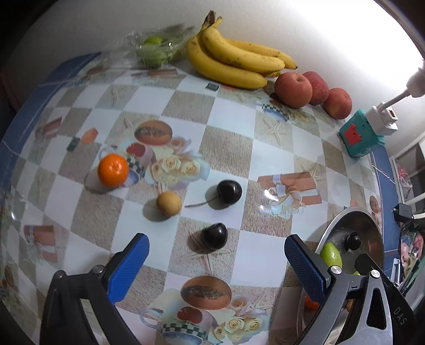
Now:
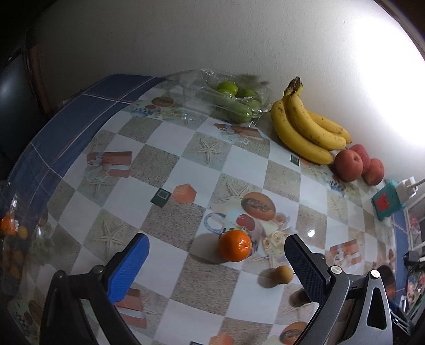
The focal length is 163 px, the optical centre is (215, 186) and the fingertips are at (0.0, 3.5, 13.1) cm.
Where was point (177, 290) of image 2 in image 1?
[74, 222]
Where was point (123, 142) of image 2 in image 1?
[57, 112]
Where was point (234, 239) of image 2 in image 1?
[103, 161]
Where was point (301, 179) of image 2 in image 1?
[215, 101]
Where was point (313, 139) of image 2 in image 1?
[233, 63]
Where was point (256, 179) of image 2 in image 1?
[155, 109]
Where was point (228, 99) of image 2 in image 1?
[143, 48]
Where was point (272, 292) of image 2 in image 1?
[162, 227]
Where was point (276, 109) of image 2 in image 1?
[189, 44]
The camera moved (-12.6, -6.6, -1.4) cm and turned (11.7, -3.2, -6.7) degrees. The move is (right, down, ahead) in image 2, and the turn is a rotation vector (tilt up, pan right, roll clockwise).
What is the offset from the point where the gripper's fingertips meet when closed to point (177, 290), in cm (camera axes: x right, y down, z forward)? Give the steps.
Same point in image 1: (74, 222)
Lens distortion: too large to triangulate
Estimated depth: about 15.4 cm
Right of the camera: about -4.3 cm
Down from the camera: about 11.8 cm
From the fingertips = (right, down, depth) - fingertips = (-4.3, 11.8, 15.4) - (0.0, 3.5, 13.1) = (-4.3, 8.3, 2.3) cm
Between the fingers? no
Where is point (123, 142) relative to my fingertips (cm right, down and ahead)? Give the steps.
Same point in image 1: (57, 112)
Lens distortion: too large to triangulate
Estimated depth: about 24.2 cm
Right of the camera: about -15.9 cm
Down from the camera: about -7.6 cm
From the fingertips = (right, down, depth) - fingertips = (-15.9, -7.6, 24.2) - (0.0, 3.5, 13.1) = (-15.9, -11.1, 11.1) cm
Between the fingers? no
